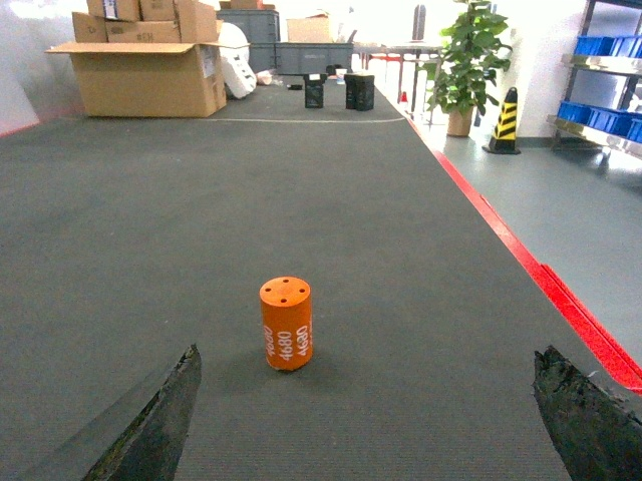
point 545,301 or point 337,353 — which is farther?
point 545,301

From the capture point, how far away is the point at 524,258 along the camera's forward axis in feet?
1.861

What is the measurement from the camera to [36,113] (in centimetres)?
141.0

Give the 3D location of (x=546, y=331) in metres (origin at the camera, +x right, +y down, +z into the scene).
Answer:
(0.237, 0.087, 0.430)

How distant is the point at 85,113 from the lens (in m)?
1.566

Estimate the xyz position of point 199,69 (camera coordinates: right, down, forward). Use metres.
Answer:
(-0.444, -0.634, 1.395)

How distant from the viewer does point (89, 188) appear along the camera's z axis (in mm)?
818

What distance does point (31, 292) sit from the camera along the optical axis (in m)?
0.493

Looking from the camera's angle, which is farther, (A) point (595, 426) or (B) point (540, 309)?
(B) point (540, 309)

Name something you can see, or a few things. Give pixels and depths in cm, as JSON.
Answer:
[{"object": "orange cap", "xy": [287, 325], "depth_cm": 34.7}]

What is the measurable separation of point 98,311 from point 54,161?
734mm

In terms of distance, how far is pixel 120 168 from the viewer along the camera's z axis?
94.2cm

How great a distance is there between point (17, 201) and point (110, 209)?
0.198m

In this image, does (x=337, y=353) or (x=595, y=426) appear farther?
(x=337, y=353)

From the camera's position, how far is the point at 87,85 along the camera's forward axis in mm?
1427

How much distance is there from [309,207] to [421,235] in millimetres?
217

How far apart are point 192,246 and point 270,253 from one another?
0.122m

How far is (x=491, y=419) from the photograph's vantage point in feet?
1.074
